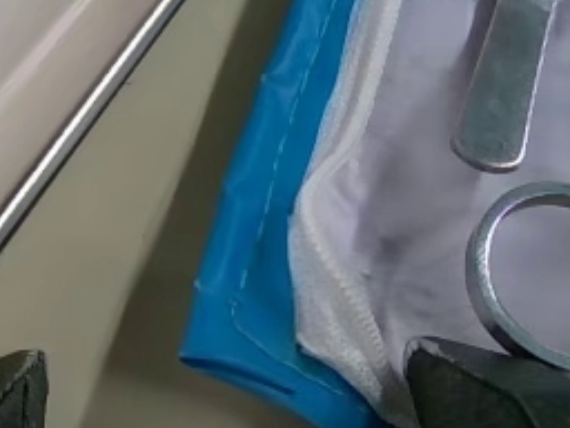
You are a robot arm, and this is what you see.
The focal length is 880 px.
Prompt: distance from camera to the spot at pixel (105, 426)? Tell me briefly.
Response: The depth is 0.109 metres.

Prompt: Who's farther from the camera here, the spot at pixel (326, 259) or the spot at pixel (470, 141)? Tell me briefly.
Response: My answer is the spot at pixel (470, 141).

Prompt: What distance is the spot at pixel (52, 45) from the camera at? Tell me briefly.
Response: Approximately 0.136 metres.

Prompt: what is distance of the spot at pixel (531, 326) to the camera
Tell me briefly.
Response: Around 0.111 metres.

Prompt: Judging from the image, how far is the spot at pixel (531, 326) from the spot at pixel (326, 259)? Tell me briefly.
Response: My estimate is 0.026 metres.

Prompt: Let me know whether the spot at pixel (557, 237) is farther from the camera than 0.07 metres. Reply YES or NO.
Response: YES

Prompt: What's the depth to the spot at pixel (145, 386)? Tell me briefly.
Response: That's 0.112 metres.

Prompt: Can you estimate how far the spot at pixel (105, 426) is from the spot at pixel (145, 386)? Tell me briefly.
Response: Somewhere around 0.007 metres.

